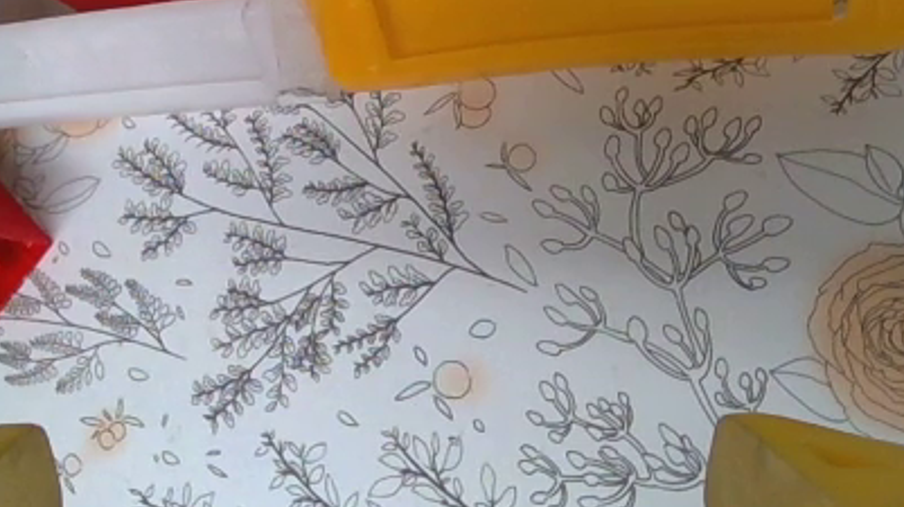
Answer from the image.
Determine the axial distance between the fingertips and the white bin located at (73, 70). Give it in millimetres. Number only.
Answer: 135
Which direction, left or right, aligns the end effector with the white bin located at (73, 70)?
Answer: left
